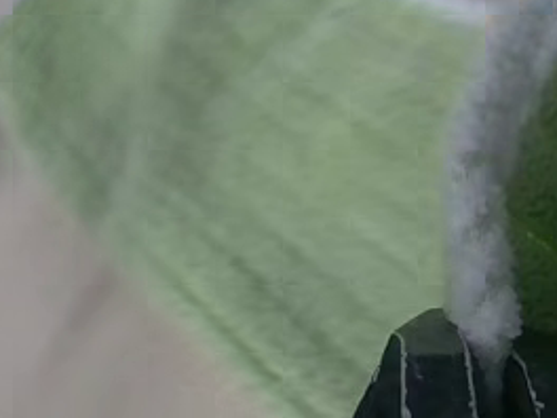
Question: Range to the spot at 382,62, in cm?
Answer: Around 19.9 centimeters.

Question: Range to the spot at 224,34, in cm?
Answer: Around 24.4 centimeters.

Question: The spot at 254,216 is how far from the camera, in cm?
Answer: Around 20.0 centimeters.

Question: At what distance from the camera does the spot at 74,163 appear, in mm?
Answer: Around 267 millimeters.

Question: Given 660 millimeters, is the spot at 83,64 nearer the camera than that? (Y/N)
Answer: Y.

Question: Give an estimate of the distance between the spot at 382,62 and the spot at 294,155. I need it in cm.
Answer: Around 3.0 centimeters.

